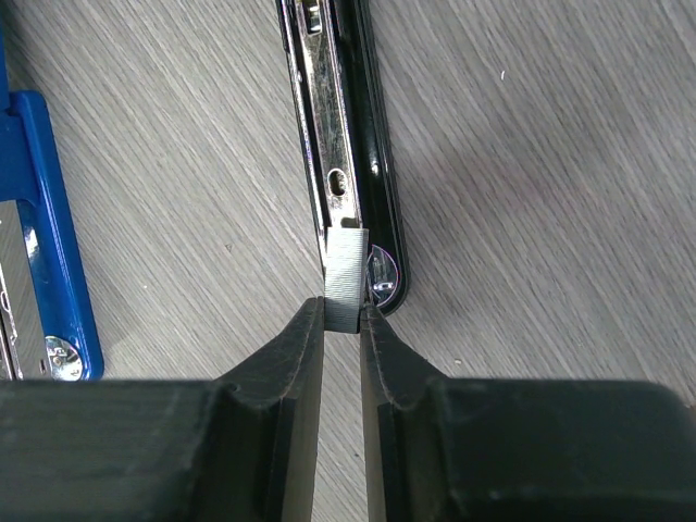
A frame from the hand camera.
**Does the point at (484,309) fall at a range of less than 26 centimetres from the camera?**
Yes

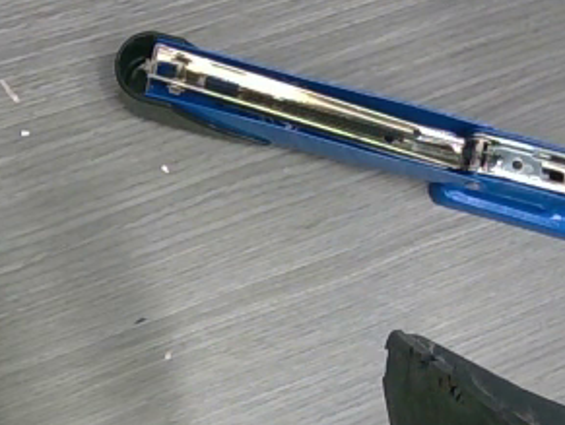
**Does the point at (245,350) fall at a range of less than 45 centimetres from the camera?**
Yes

